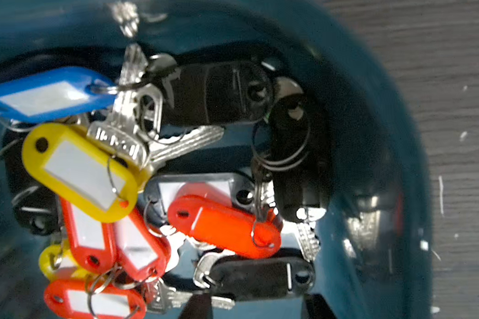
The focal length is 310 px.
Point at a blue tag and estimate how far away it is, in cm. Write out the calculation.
Position in the image: (51, 95)
Endpoints: (41, 72), (52, 119)
Size in pixels = √((52 - 41)² + (119 - 72)²) = 48 px
True size ≈ 1.6 cm
Distance from the camera = focal length × true size / size in pixels = 310 × 1.6 / 48 = 10.3 cm
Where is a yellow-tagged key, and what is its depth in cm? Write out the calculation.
Position in the image: (63, 159)
Endpoints: (62, 197), (97, 147)
Size in pixels = √((97 - 62)² + (197 - 147)²) = 61 px
True size ≈ 2.3 cm
Distance from the camera = focal length × true size / size in pixels = 310 × 2.3 / 61 = 11.7 cm
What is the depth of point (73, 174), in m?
0.115
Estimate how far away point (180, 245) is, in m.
0.135
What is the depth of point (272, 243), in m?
0.119
